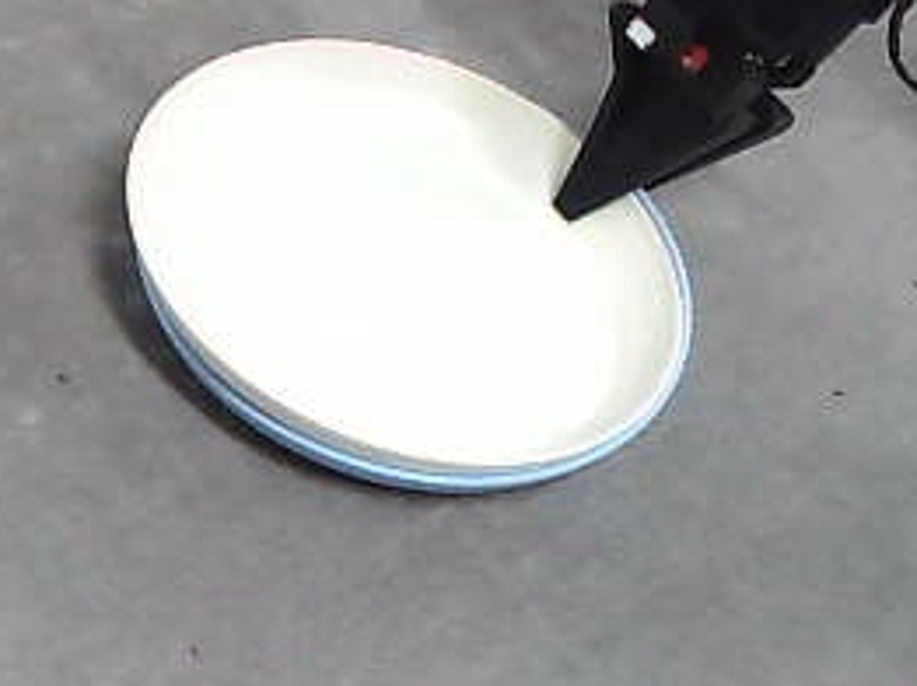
### What depth would a depth sensor at the camera report for the white plate seen at (355, 250)?
57.1cm

### Can you estimate how wide the white plate seen at (355, 250) actually is?
19.9cm

